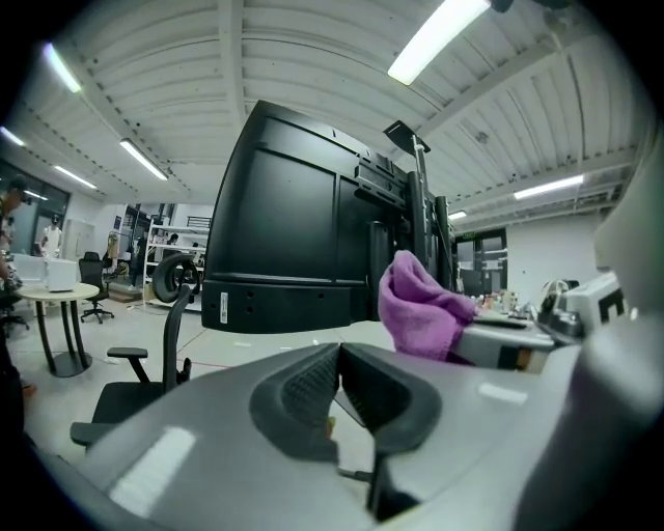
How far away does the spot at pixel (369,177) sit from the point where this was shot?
approximately 39.0cm
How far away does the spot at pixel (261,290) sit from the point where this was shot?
approximately 30.5cm
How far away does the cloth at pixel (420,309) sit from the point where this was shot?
approximately 11.6cm
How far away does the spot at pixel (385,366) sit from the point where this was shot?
approximately 7.0cm
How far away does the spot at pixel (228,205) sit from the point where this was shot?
approximately 29.2cm
